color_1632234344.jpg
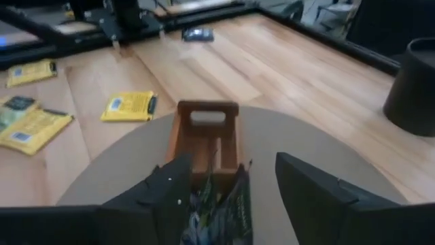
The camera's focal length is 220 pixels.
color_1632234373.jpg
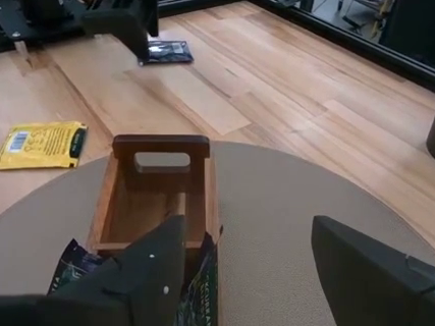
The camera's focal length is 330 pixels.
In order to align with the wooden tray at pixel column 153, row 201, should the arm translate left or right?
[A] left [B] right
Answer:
[A]
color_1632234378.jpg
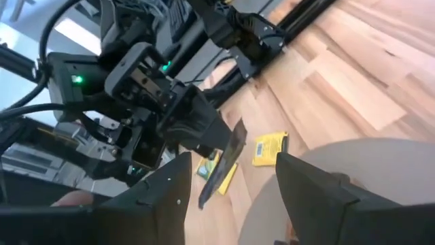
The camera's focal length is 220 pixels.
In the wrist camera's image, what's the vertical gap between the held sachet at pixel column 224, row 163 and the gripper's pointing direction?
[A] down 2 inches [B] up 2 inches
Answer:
[A]
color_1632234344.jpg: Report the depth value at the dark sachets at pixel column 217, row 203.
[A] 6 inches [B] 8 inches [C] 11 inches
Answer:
[B]
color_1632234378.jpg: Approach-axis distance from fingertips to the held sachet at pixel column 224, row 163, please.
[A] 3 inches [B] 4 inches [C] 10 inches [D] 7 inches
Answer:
[A]
